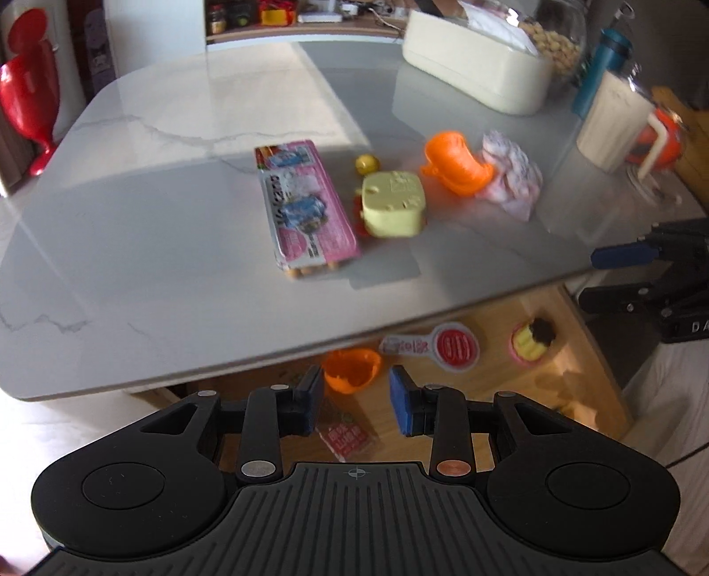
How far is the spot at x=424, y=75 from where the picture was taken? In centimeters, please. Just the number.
41.3
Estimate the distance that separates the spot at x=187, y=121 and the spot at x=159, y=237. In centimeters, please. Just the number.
16.7
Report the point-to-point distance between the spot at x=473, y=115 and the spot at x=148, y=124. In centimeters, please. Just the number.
37.9
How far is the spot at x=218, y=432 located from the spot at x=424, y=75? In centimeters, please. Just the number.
50.8
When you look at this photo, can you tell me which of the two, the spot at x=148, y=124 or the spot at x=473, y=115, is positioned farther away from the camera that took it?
spot at x=473, y=115
